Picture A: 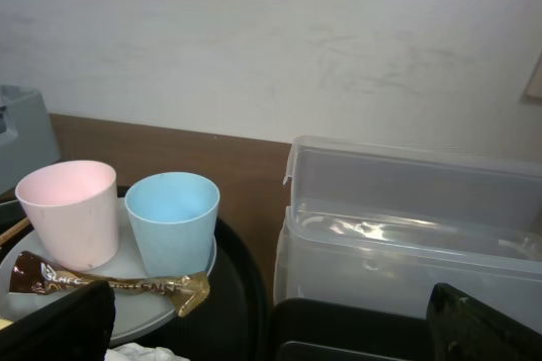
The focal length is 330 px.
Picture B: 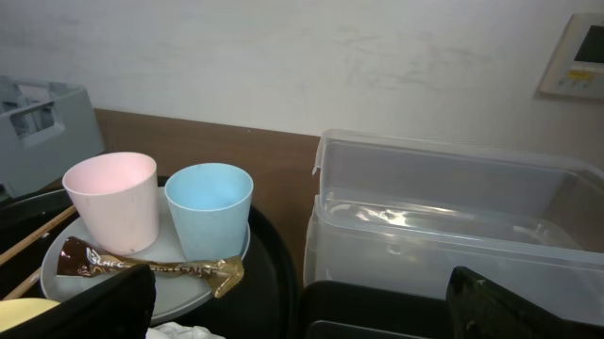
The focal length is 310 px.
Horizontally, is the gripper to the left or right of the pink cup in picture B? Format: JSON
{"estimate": "right"}

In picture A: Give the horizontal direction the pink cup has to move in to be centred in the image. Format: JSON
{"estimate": "right"}

